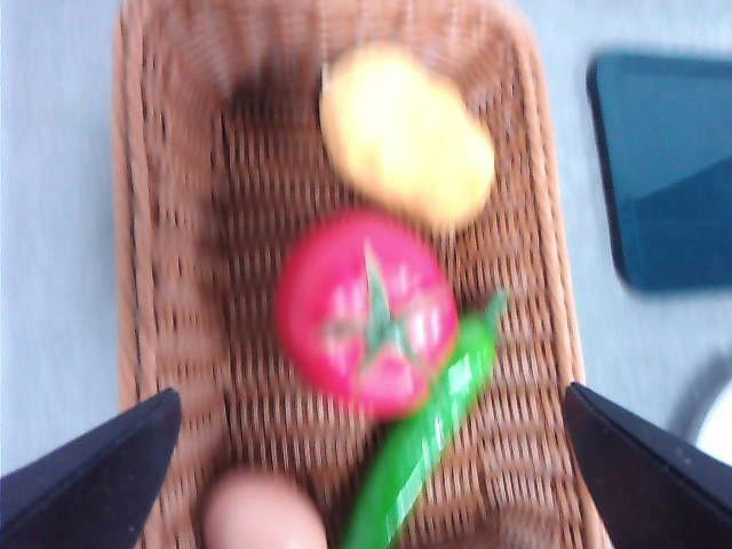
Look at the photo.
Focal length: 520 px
The green pepper at x=429, y=442 and the spot at pixel x=316, y=370: which one is nearer to the camera? the spot at pixel x=316, y=370
Please tell me the depth of the egg at x=263, y=514 as seen from the camera. 21.8cm
Give the depth of the spot at pixel x=601, y=348 relative to the camera. 31.8cm
Assess if the spot at pixel x=382, y=355 is at a larger distance from the camera than the spot at pixel x=243, y=62. no
How far does the camera sit from the yellow fruit at x=405, y=133? 23.8cm
Check whether the distance from the camera to the spot at pixel x=585, y=412 is below 26cm. yes
